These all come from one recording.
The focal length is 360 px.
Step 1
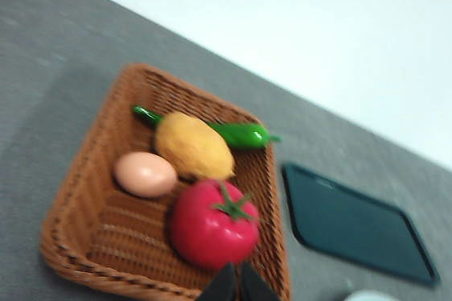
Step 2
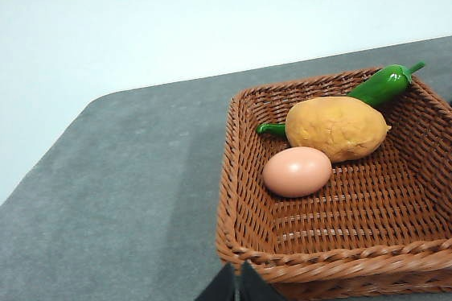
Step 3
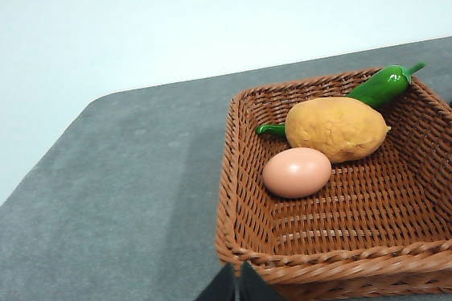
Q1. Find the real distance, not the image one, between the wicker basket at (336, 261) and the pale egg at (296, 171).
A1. about 120 mm

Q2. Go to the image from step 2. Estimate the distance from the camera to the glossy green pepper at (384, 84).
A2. about 364 mm

